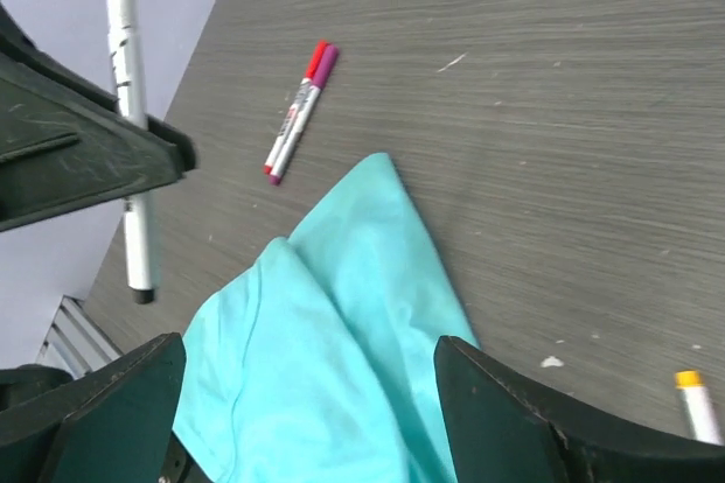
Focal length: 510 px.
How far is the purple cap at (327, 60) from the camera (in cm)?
48.7
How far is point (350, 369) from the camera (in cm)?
34.4
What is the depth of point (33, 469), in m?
0.072
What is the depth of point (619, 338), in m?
0.266
